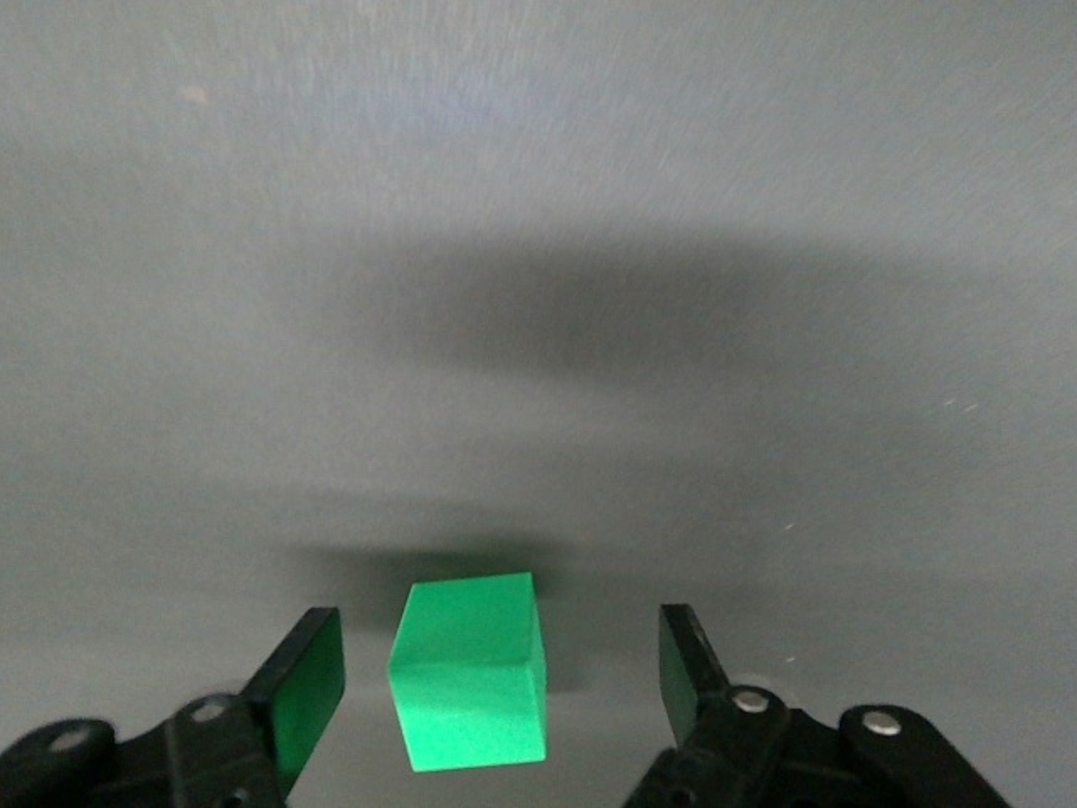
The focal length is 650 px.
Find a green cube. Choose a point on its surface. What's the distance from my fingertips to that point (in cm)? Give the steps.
Where the fingertips would meet: pixel (502, 657), depth ≈ 16.4 cm
Green cube: pixel (472, 672), depth ≈ 15.0 cm
Forward = object depth - fingertip depth = 15.0 - 16.4 = -1.4 cm
Right of the fingertips ≈ -0.6 cm
Down from the fingertips ≈ -0.2 cm
Total distance = sqrt(forward^2 + right^2 + down^2) = sqrt((-1.4)^2 + (-0.6)^2 + (-0.2)^2) = 1.5 cm
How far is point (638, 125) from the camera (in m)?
0.140
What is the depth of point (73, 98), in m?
0.140
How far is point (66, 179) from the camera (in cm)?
14.5
